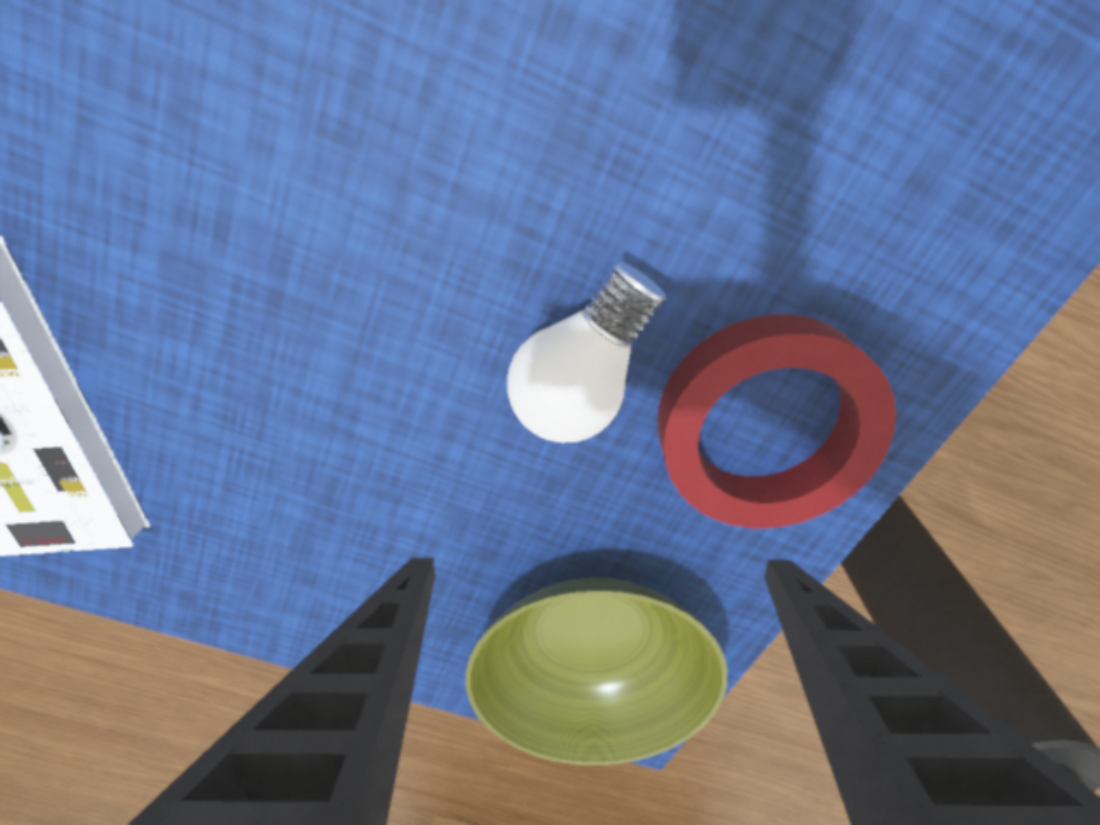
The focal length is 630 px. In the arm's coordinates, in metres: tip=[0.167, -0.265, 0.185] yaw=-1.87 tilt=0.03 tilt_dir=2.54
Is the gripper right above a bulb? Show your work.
Bulb: at (583, 361)
Spot straight below the gripper: (576, 282)
Offset right in the picture ≈ 0.002 m
Offset up in the picture ≈ -0.019 m
Picture right, in the arm's axes = (cos(yaw), sin(yaw)) = (cos(-1.87), sin(-1.87)) = (-0.295, -0.956)
Picture up, in the arm's axes = (-sin(yaw), cos(yaw)) = (0.956, -0.295)
Move = offset right × picture right + offset up × picture up = 0.002 × (-0.295, -0.956) + (-0.019) × (0.956, -0.295) = (-0.019, 0.004) m
Goal = tip + move = (0.167, -0.265) + (-0.019, 0.004) = (0.148, -0.261) m
Length of the move = √((-0.019)² + 0.004²) = 0.019 m
Lined up (within 0.02 m)? 0.019 < 0.02, so yes
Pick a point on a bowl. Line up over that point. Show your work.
Bowl: at (595, 672)
Spot straight below the gripper: (576, 282)
Offset right in the picture ≈ 0.018 m
Offset up in the picture ≈ -0.259 m
Picture right, in the arm's axes = (cos(yaw), sin(yaw)) = (cos(-1.87), sin(-1.87)) = (-0.295, -0.956)
Picture up, in the arm's axes = (-sin(yaw), cos(yaw)) = (0.956, -0.295)
Move = offset right × picture right + offset up × picture up = 0.018 × (-0.295, -0.956) + (-0.259) × (0.956, -0.295) = (-0.253, 0.059) m
Goal = tip + move = (0.167, -0.265) + (-0.253, 0.059) = (-0.086, -0.206) m
Length of the move = √((-0.253)² + 0.059²) = 0.260 m
Lined up before the move (within 0.02 m)? 0.260 ≥ 0.02, so no
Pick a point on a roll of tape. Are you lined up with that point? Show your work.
Roll of tape: at (800, 482)
Spot straight below the gripper: (576, 282)
Offset right in the picture ≈ 0.117 m
Offset up in the picture ≈ -0.100 m
Picture right, in the arm's axes = (cos(yaw), sin(yaw)) = (cos(-1.87), sin(-1.87)) = (-0.295, -0.956)
Picture up, in the arm's axes = (-sin(yaw), cos(yaw)) = (0.956, -0.295)
Move = offset right × picture right + offset up × picture up = 0.117 × (-0.295, -0.956) + (-0.100) × (0.956, -0.295) = (-0.130, -0.082) m
Goal = tip + move = (0.167, -0.265) + (-0.130, -0.082) = (0.037, -0.347) m
Length of the move = √((-0.130)² + (-0.082)²) = 0.154 m
Lined up (within 0.02 m)? 0.154 ≥ 0.02, so no
